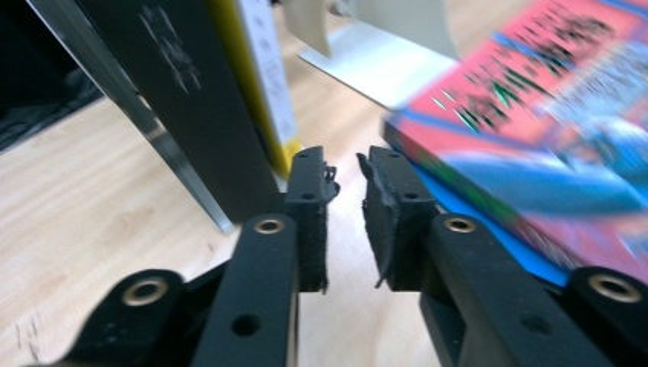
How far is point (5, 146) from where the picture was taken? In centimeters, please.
139.8 cm
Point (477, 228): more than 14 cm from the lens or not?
no
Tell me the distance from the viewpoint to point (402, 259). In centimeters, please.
8.6 cm
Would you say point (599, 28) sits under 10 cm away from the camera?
no
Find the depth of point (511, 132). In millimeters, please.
170 mm
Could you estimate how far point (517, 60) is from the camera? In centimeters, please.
19.6 cm
